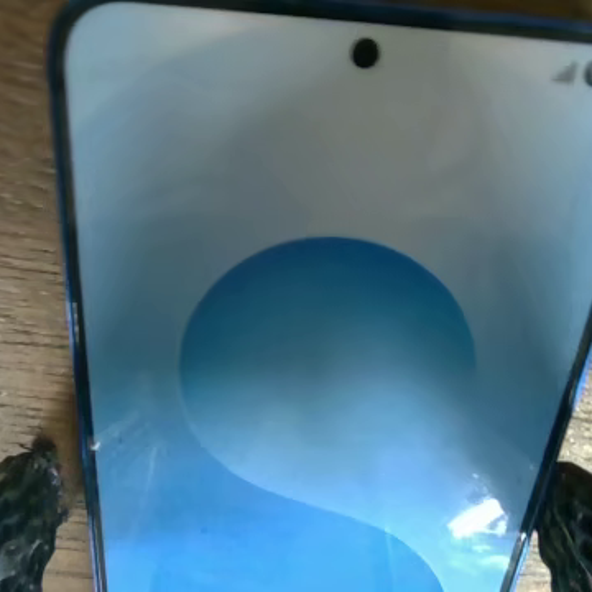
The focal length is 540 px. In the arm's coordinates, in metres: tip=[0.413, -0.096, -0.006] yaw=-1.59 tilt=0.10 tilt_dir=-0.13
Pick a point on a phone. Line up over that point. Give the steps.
Phone: at (356, 171)
Where the gripper would land: (301, 486)
Gap right in the image: about 0.007 m
Gap up in the image: about 0.055 m
Image right, in the arm's axes = (cos(yaw), sin(yaw)) = (cos(-1.59), sin(-1.59)) = (-0.019, -1.000)
Image up, in the arm's axes = (-sin(yaw), cos(yaw)) = (1.000, -0.019)
Move = gap right * image right + gap up * image up = 0.007 * (-0.019, -1.000) + 0.055 * (1.000, -0.019) = (0.055, -0.008) m
New position = tip + move = (0.413, -0.096) + (0.055, -0.008) = (0.468, -0.104) m
Length of the move = sqrt(0.055^2 + (-0.008)^2) = 0.056 m
Lined up already (within 0.02 m)? 0.056 >= 0.02, so no
